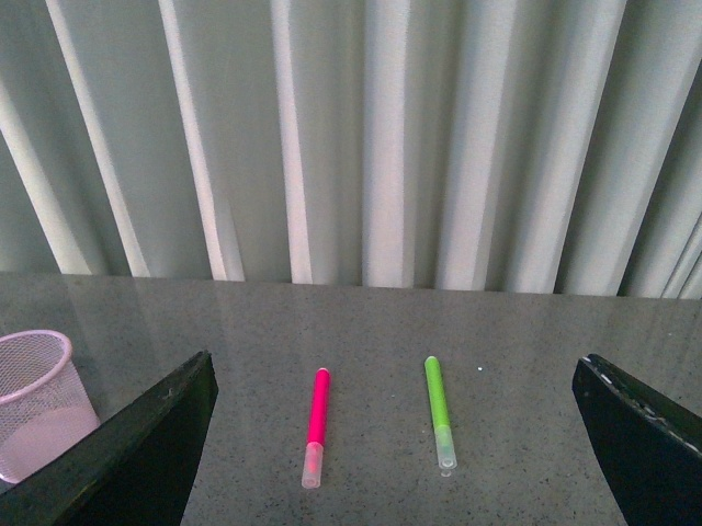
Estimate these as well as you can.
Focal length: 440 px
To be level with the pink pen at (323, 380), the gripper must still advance 10.2 in.
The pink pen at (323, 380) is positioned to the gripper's left.
